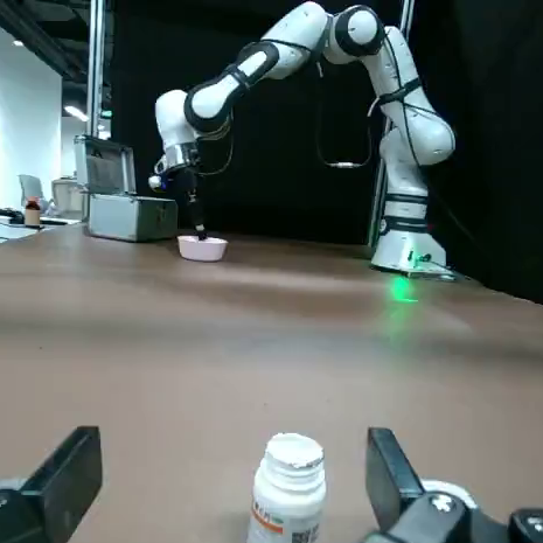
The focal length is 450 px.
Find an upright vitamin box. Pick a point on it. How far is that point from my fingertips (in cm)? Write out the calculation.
Where the fingertips would meet: at (237, 433), depth ~ 15.6 cm
Upright vitamin box: at (287, 498), depth ~ 19.8 cm
Forward = object depth - fingertip depth = 19.8 - 15.6 = 4.2 cm
Right of the fingertips ~ 2.0 cm
Down from the fingertips ~ 4.2 cm
Straight-line distance = sqrt(forward**2 + right**2 + down**2) = sqrt(4.2**2 + 2.0**2 + 4.2**2) = 6.3 cm
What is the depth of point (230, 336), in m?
0.533
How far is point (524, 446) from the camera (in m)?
0.347
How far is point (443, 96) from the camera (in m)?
1.369
